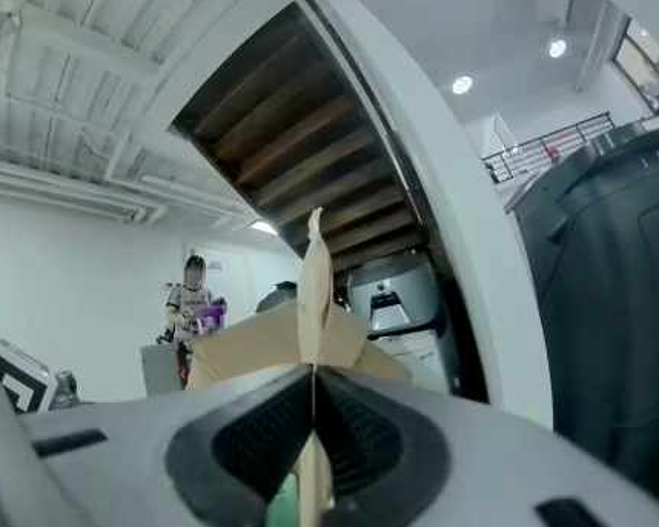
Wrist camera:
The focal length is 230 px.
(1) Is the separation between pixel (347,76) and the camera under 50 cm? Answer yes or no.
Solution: No
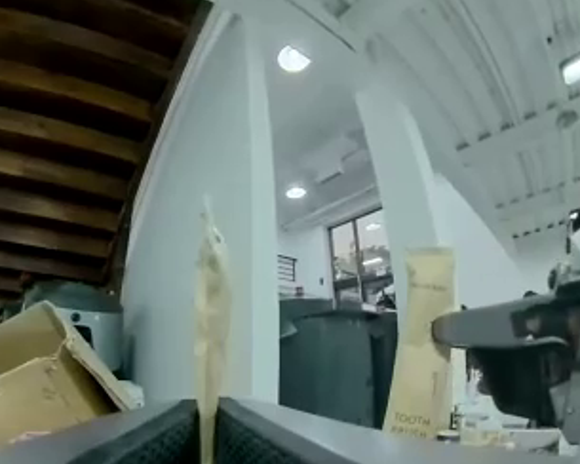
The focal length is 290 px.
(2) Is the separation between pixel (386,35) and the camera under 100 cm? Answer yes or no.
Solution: No
